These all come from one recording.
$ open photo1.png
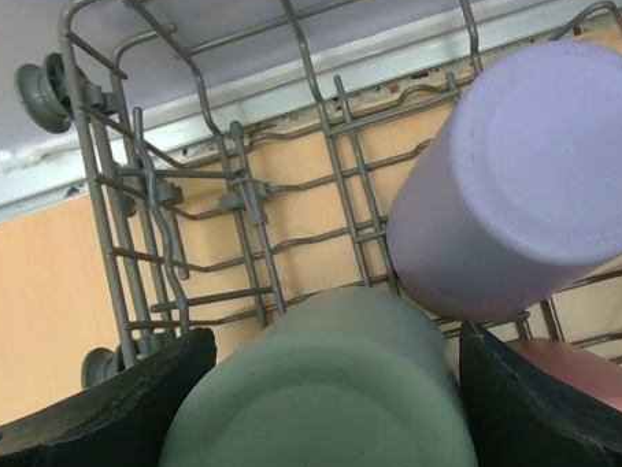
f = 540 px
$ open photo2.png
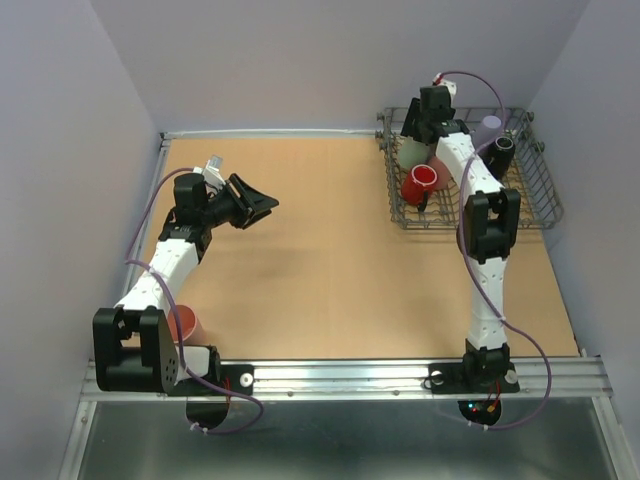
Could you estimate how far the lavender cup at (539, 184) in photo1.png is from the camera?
13.5 centimetres
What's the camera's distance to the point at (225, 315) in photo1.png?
28.7 centimetres
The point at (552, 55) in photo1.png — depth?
13.8 centimetres
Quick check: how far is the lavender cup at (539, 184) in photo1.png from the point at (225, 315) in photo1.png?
19.2 centimetres
